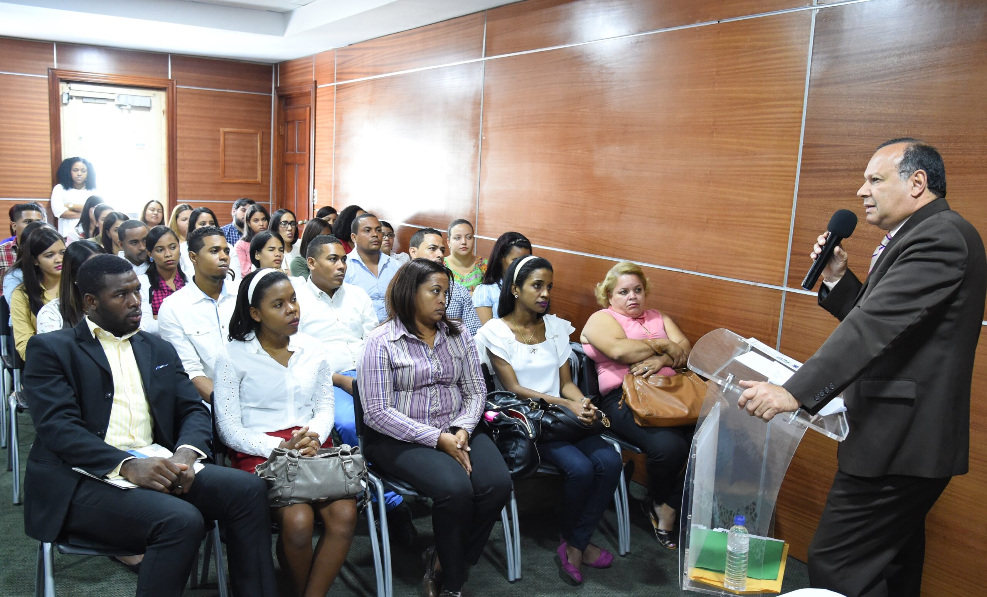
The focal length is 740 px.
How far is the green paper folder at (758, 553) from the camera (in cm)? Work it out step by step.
Endpoints: (691, 543), (781, 558)
True size ≈ 29.3 cm
Size in the image = √((781 - 691)² + (558 - 543)²) = 91 px
Distance = focal length × true size / size in the image = 740 × 29.3 / 91 = 238.3 cm
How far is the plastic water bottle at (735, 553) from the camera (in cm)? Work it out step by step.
Endpoints: (740, 514), (734, 591)
True size ≈ 24.4 cm
Size in the image = √((740 - 734)² + (591 - 514)²) = 77 px
Distance = focal length × true size / size in the image = 740 × 24.4 / 77 = 234.5 cm
